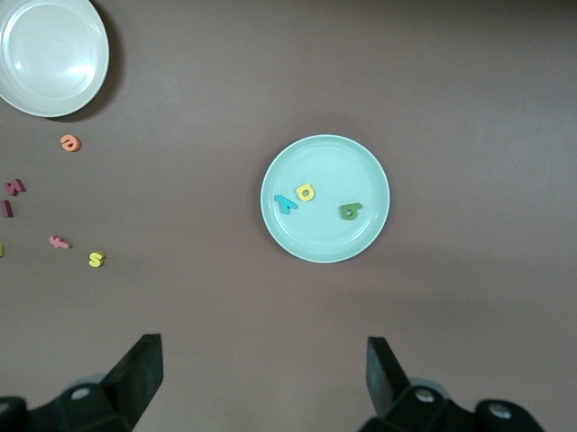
- Grasp planning: width of the blue plate? Round it.
- 20 cm
